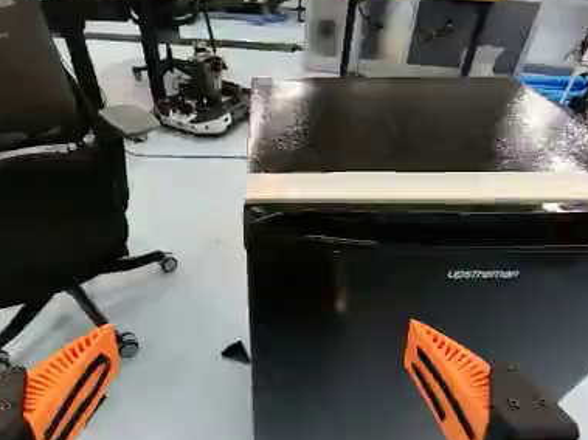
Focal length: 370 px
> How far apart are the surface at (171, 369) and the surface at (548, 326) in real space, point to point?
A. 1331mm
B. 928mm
B.
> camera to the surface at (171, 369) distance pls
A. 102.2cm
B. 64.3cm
A.
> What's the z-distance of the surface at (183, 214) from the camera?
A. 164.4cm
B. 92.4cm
A.
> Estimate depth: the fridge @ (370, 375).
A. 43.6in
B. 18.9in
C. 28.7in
B.
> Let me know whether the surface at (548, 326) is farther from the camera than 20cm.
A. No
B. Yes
B.
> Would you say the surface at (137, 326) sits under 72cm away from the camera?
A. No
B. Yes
A.
